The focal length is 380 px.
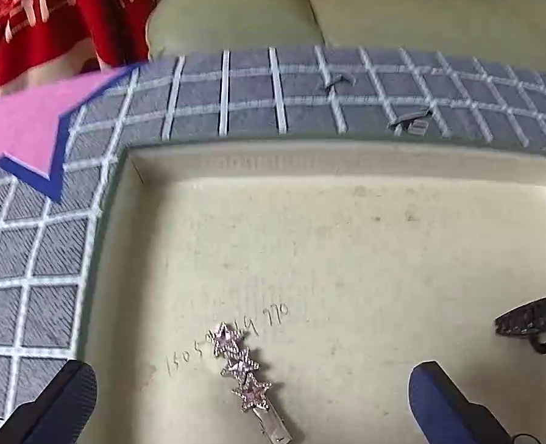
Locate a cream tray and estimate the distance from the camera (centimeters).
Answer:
(369, 204), 20.8 centimeters

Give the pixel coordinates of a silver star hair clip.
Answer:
(250, 384)

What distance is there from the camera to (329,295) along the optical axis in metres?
0.179

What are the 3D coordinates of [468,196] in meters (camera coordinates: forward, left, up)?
(0.213, -0.122, 0.018)

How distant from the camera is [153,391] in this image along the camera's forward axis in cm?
15.3

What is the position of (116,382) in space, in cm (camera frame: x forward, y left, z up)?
(15.2, 7.2, -7.3)

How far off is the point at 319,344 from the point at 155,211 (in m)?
0.115

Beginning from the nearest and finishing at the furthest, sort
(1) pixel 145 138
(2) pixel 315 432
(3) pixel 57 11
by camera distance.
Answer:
(2) pixel 315 432 → (1) pixel 145 138 → (3) pixel 57 11

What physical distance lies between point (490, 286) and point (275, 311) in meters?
0.119

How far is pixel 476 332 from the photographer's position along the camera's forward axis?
167 millimetres

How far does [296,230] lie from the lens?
0.654 feet

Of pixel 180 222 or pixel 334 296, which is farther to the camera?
pixel 180 222

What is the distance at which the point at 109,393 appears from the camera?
0.480 ft

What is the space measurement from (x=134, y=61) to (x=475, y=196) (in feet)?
2.121

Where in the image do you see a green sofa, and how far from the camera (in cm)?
(400, 16), 55.3 cm

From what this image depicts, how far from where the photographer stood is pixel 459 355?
0.527 ft

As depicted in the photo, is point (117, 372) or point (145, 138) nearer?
point (117, 372)

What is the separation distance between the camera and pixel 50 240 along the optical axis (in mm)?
202

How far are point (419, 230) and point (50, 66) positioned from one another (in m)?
0.715

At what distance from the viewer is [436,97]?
0.268 metres
